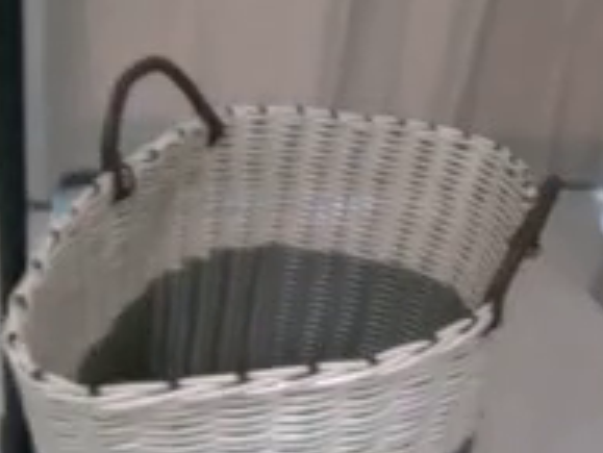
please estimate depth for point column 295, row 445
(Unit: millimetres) Somewhere near 620mm.
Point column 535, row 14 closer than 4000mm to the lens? Yes
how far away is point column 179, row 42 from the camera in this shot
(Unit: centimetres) 161.4cm from the camera.
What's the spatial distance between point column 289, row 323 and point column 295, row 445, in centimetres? approx 42.4cm
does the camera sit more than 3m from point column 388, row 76 No
